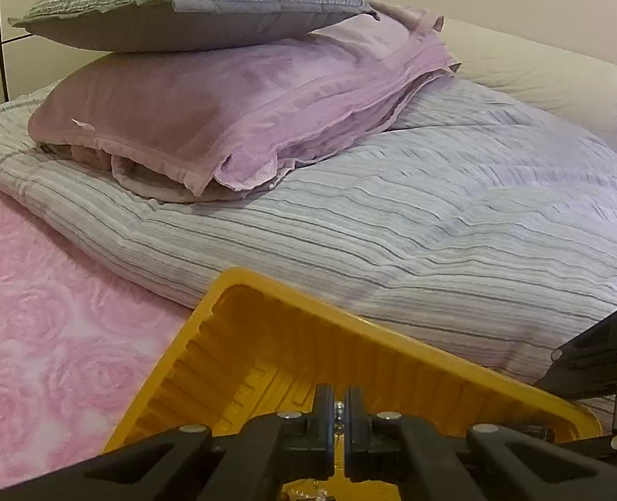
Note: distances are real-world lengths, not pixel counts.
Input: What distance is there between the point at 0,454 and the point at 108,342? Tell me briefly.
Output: Estimated: 16.9 cm.
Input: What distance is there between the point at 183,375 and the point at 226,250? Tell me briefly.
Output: Estimated: 14.7 cm.
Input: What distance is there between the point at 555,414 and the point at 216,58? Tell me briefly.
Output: Estimated: 50.8 cm.
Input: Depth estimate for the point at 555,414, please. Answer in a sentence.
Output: The depth is 20.0 cm.
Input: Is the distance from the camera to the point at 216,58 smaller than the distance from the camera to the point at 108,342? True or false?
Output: false
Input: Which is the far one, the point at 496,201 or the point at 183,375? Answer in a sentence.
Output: That's the point at 496,201.
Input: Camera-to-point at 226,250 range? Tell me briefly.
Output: About 40.5 cm from the camera.
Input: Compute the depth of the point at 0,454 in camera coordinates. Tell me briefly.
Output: 29.5 cm.
